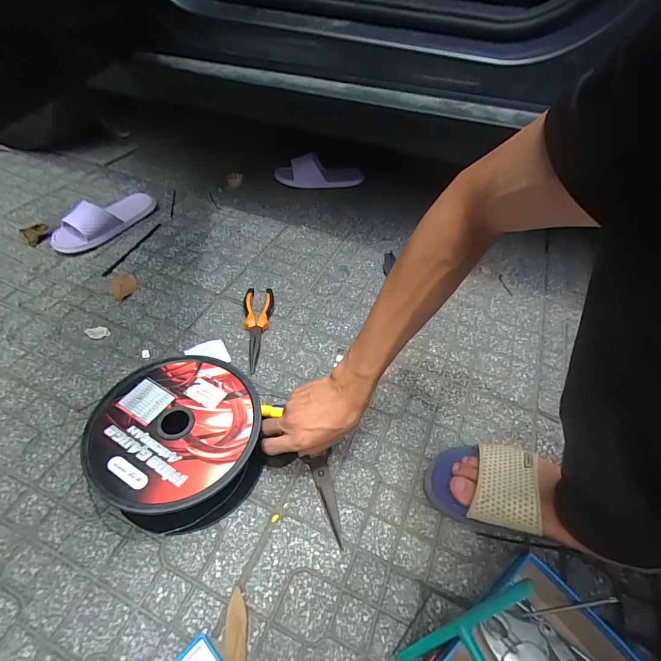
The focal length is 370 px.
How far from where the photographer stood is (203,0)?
720 mm

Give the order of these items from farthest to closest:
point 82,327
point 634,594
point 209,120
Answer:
point 209,120 > point 82,327 > point 634,594

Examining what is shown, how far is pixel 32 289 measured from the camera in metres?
0.720

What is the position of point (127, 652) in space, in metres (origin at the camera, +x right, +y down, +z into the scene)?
(-0.208, 0.330, 0.383)

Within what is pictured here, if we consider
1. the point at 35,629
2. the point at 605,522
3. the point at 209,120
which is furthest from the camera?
the point at 209,120

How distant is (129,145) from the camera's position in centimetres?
100.8

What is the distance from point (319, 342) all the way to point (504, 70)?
0.550 metres

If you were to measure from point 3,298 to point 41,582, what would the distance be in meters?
0.527

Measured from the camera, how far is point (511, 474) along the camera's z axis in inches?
18.93

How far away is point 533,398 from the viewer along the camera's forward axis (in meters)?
0.624

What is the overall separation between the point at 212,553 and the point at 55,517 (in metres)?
0.203

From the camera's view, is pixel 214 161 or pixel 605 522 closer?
pixel 605 522

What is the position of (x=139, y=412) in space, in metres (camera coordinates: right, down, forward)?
(-0.237, 0.102, 0.465)

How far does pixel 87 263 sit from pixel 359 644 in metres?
0.812

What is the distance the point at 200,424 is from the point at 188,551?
149mm

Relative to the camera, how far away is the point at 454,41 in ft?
2.060

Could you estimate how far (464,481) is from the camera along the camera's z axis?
492 mm

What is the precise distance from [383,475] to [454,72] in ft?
2.184

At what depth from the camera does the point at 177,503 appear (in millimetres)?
397

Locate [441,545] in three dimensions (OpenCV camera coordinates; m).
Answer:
(0.139, 0.269, 0.468)

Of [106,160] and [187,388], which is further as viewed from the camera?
[106,160]

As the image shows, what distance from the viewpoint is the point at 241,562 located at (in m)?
0.443
